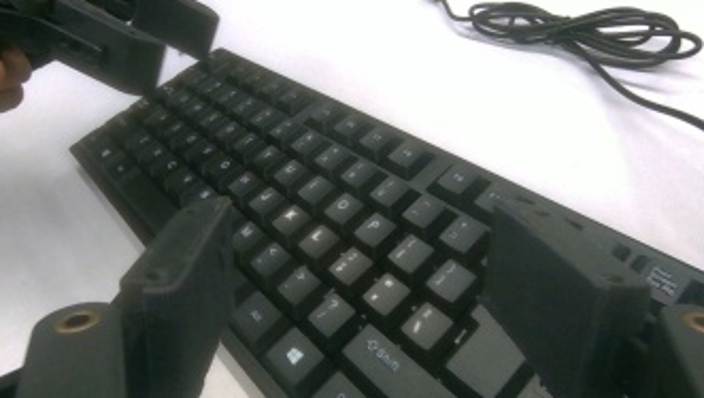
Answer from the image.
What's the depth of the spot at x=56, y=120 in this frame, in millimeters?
Estimated at 342 mm.
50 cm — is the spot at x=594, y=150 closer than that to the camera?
Yep
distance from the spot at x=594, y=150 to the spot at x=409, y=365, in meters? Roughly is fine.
About 0.15 m.
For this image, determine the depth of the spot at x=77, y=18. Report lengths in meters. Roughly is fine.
0.16 m.
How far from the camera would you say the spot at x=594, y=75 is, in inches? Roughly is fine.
10 in from the camera.
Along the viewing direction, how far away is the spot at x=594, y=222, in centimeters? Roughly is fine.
Depth: 17 cm.
